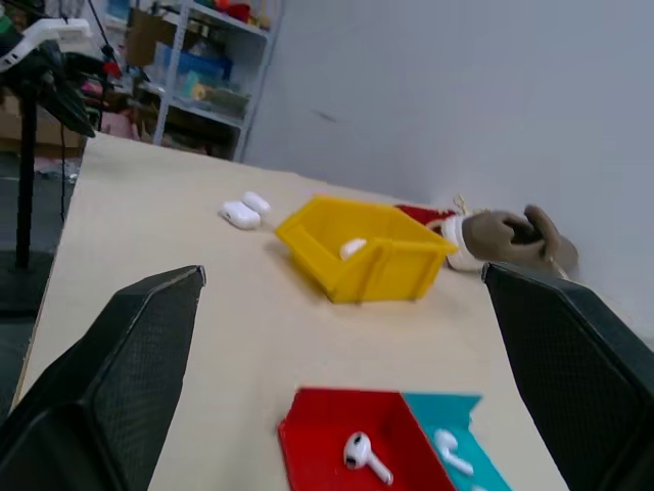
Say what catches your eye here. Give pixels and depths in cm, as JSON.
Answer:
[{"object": "bin", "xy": [358, 268], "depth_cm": 41.4}]

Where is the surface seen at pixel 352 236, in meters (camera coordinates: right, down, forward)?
(0.039, -0.011, 0.525)

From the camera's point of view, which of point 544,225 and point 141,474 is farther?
point 544,225

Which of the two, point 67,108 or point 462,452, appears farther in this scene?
point 67,108

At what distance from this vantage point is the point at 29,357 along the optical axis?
0.247 metres

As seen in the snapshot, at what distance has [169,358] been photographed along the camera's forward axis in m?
0.077

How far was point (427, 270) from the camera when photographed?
47.8 centimetres

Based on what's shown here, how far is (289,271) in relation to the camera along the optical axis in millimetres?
497

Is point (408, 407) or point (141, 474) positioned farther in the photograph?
point (408, 407)

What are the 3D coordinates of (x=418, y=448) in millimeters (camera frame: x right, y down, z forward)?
(59, 124, 242)

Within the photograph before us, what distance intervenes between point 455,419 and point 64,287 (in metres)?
0.322

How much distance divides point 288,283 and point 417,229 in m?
0.202

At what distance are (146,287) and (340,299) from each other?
38.1 centimetres

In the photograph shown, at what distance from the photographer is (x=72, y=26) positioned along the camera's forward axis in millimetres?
456

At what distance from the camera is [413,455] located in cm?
24.5

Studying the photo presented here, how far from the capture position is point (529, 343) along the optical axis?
0.260 ft

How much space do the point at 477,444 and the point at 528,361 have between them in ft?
0.874

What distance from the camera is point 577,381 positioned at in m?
0.066
